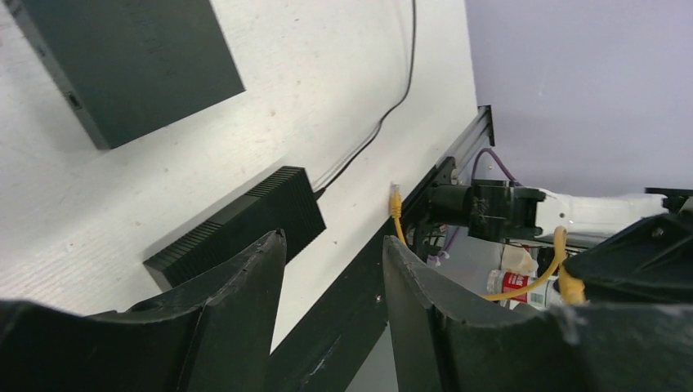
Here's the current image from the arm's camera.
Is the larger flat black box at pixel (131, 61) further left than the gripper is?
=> yes
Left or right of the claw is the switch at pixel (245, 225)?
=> left
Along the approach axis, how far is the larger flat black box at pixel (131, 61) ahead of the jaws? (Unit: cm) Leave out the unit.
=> 10.3
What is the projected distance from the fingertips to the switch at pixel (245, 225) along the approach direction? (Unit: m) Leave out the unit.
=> 0.071
